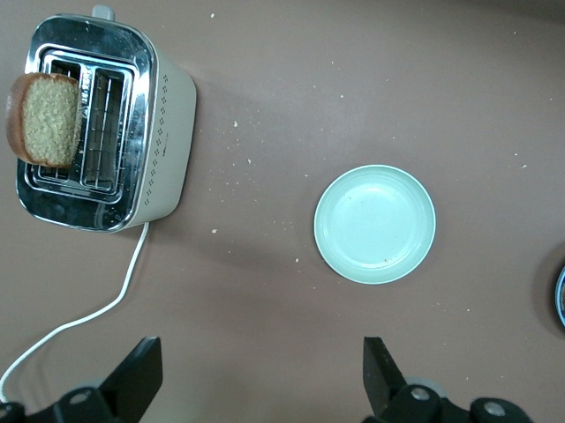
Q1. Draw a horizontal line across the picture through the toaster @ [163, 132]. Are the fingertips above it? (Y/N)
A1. N

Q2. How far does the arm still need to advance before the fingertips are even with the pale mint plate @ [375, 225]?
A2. 16 in

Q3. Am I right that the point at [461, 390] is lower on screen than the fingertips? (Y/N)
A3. Y

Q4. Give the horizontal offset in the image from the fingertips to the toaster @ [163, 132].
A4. left: 6 in

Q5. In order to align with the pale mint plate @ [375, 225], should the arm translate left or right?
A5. right

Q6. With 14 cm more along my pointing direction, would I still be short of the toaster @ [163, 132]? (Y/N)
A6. Y

